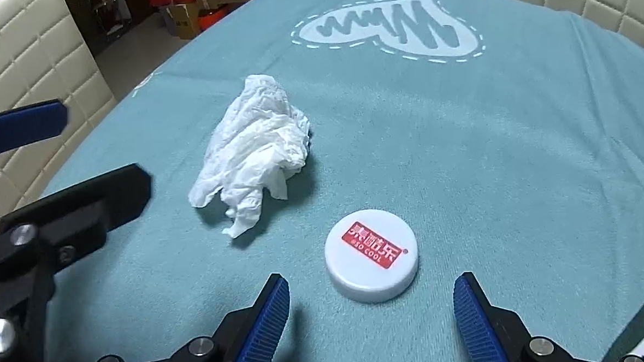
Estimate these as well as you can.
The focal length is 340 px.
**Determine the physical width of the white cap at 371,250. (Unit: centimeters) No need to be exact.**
4 centimeters.

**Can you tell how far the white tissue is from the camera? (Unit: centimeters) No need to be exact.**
15 centimeters.

